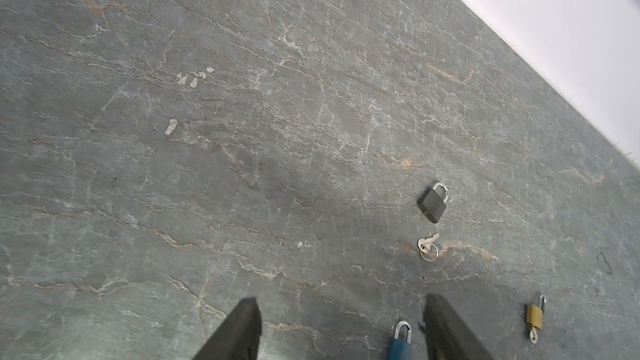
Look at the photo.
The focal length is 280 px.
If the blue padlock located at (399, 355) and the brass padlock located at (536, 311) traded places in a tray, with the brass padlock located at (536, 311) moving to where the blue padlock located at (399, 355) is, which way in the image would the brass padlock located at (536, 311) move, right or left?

Left.

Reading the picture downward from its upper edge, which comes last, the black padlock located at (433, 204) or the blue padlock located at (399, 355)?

The blue padlock.

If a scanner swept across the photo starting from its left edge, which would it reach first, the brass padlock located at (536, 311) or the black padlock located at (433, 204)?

The black padlock.

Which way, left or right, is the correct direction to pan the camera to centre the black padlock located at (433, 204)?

Right.

